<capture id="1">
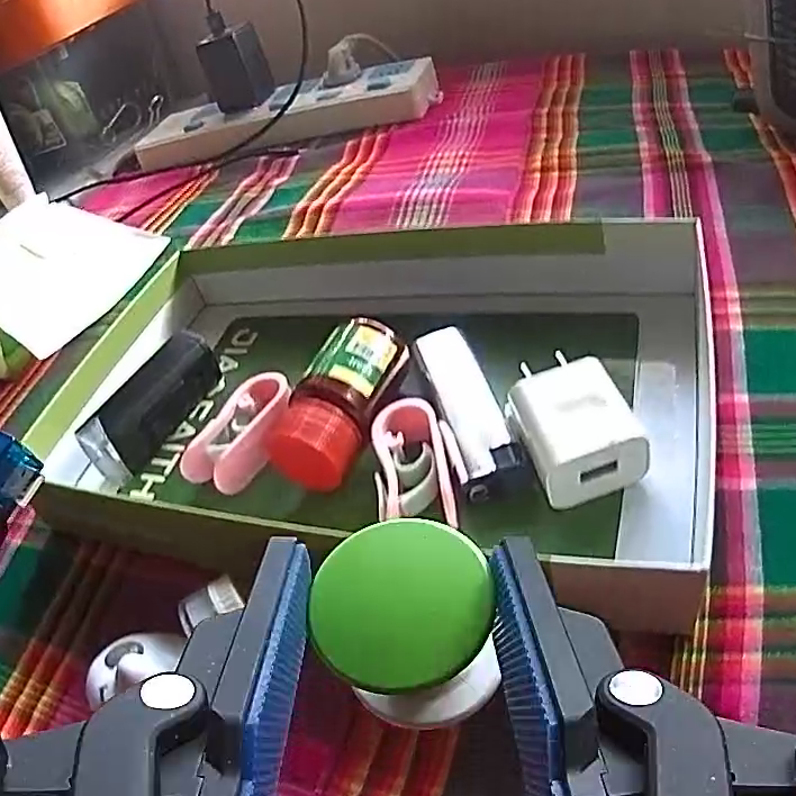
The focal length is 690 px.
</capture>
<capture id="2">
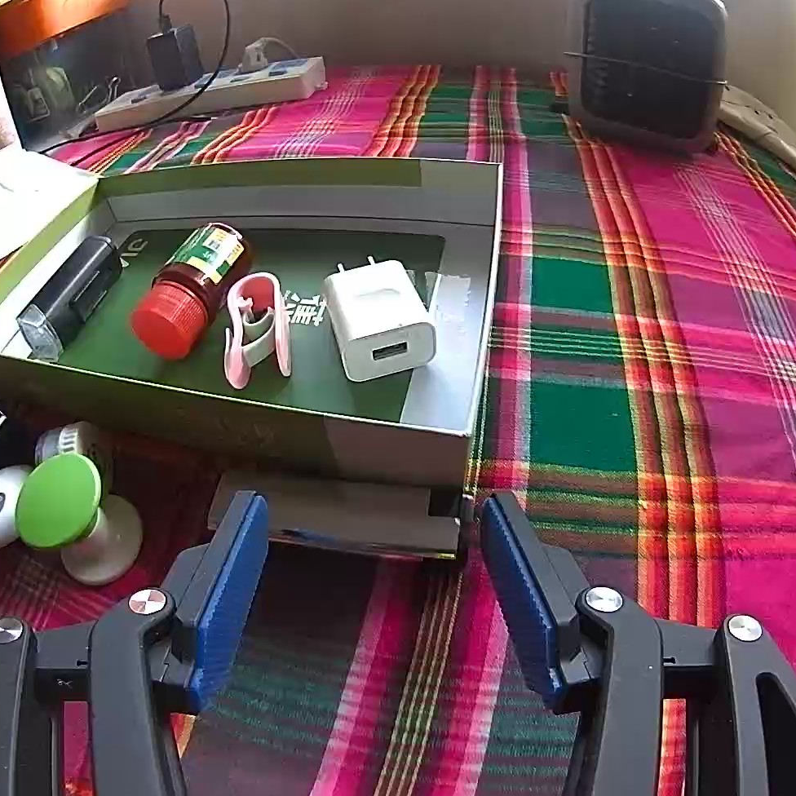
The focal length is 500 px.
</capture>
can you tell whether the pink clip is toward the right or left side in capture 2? left
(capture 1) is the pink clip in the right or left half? left
